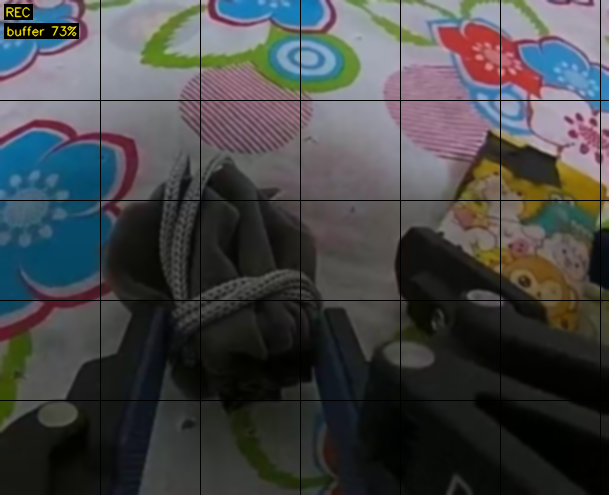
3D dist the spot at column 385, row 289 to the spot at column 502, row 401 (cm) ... 9.7
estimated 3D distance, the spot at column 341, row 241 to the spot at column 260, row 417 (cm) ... 6.4
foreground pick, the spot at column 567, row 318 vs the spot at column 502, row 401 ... spot at column 502, row 401
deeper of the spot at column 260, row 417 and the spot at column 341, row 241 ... spot at column 341, row 241
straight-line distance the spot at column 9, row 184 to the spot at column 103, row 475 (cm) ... 13.9
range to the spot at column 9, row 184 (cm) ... 16.8
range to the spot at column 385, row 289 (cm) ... 16.1
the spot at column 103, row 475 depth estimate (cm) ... 6.7
